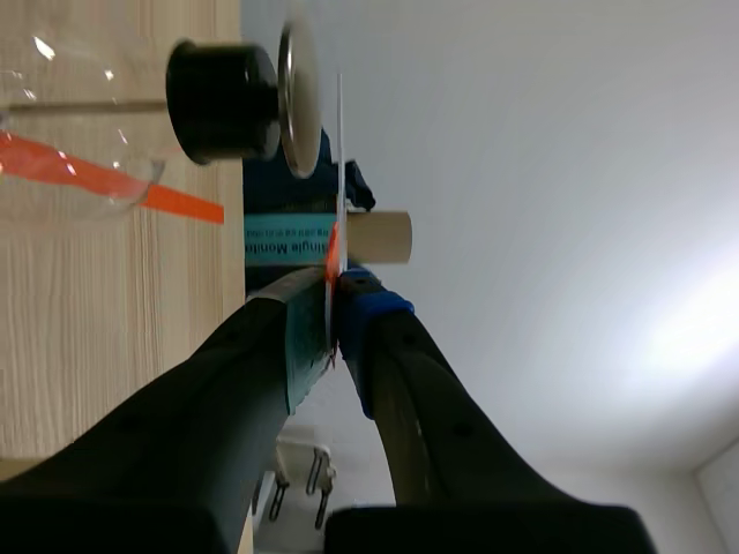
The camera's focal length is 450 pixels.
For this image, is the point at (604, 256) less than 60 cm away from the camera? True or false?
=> False.
